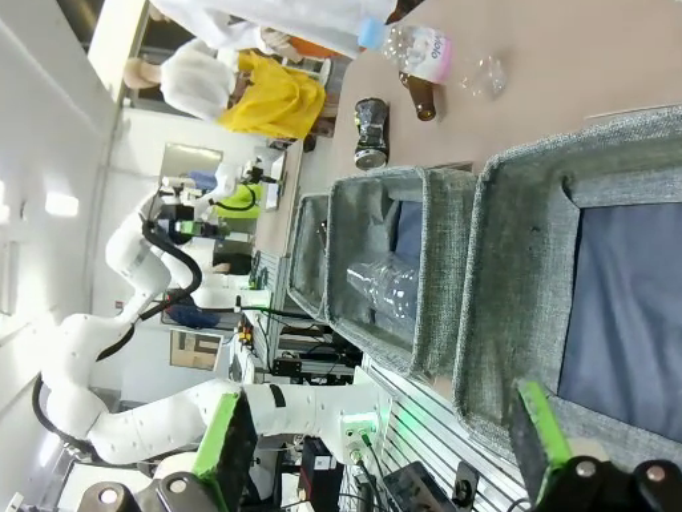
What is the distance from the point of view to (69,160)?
411.1cm

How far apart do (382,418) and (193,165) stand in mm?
4995

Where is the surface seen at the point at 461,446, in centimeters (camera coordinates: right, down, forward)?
(19.6, 31.1, 73.2)

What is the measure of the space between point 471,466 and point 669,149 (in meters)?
0.595

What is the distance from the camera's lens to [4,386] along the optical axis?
2.851 metres

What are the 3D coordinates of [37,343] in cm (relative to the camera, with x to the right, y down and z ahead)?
(-267.6, 74.4, 362.7)

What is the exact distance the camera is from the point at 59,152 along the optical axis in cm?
382.4

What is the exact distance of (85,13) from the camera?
3.453 m

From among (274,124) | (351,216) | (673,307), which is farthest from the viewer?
(274,124)

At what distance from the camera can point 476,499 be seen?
2.179ft

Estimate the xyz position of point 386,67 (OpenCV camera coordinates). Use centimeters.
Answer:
(8.5, -36.8, 89.1)

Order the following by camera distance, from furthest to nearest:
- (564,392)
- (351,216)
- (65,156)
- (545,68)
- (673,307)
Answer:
(65,156) → (351,216) → (545,68) → (564,392) → (673,307)

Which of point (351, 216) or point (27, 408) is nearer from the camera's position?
point (351, 216)

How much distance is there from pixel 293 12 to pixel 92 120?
4394 millimetres

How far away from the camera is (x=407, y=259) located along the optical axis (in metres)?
0.681

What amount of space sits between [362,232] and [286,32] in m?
0.756

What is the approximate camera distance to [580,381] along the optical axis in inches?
13.56

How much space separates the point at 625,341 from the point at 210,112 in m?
2.410

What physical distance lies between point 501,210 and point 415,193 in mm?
257

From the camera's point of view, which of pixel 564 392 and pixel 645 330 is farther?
pixel 564 392

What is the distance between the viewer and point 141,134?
527.7cm

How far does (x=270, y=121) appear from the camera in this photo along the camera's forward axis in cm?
247.3

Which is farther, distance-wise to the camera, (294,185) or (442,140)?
(294,185)
